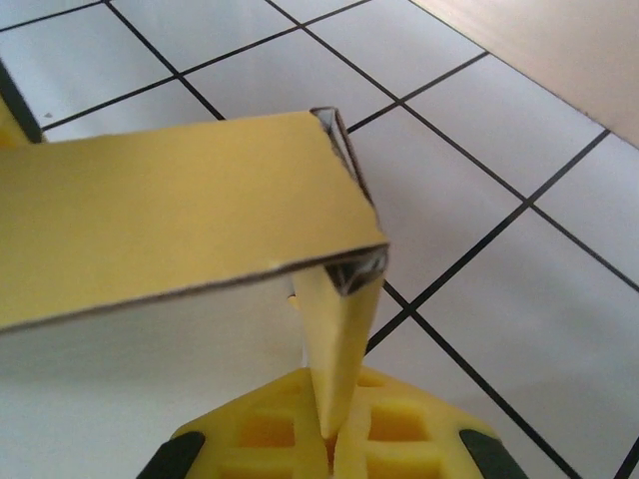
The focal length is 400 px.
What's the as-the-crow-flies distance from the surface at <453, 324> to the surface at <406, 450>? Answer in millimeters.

distance from the surface at <453, 324> to the surface at <406, 450> is roughly 129 mm

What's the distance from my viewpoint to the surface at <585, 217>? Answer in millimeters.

From the viewpoint of this photo, the surface at <585, 217> is 218 mm away.

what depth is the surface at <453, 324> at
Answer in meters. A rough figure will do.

In camera coordinates, the surface at <453, 324> has a depth of 0.18 m.

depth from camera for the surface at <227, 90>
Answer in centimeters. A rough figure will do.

The surface at <227, 90> sits 24 cm from the camera.

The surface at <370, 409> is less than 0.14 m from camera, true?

Yes

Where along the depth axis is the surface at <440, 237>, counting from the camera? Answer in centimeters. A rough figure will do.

From the lens, the surface at <440, 237> is about 20 cm away.

